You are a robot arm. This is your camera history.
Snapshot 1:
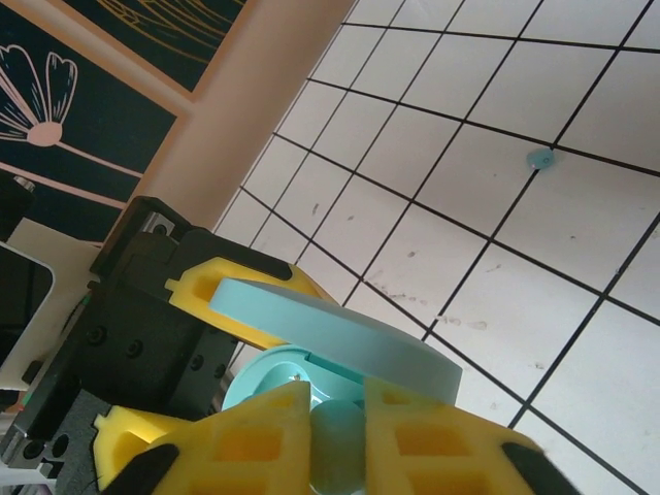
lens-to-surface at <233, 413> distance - 7 centimeters
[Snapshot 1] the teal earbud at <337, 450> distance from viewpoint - 7 centimeters
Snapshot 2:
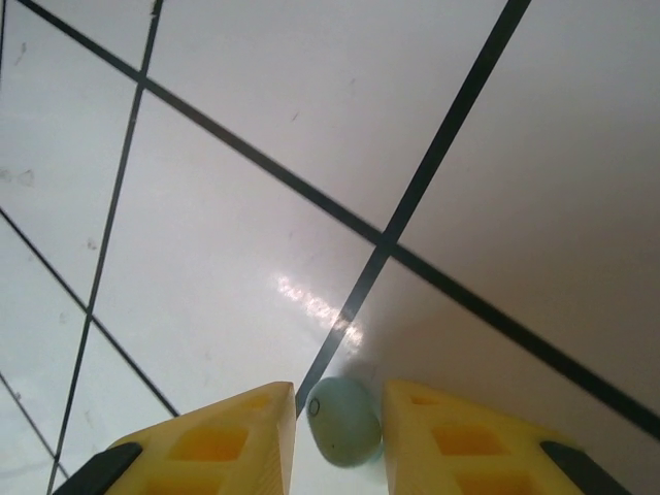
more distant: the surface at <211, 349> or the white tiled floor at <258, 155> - the surface at <211, 349>
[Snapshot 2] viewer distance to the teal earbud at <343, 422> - 9 centimeters
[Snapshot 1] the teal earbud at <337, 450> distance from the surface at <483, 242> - 33 centimeters
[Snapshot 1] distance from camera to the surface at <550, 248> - 34 centimeters
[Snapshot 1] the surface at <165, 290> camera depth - 13 centimeters
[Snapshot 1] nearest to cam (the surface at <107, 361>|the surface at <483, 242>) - the surface at <107, 361>
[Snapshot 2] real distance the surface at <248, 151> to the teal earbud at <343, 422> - 7 centimeters
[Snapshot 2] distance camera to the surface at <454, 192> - 8 centimeters
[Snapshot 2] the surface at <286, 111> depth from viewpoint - 10 centimeters
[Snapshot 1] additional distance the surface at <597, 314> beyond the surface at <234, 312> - 21 centimeters
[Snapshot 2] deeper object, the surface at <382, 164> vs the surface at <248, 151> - the surface at <248, 151>
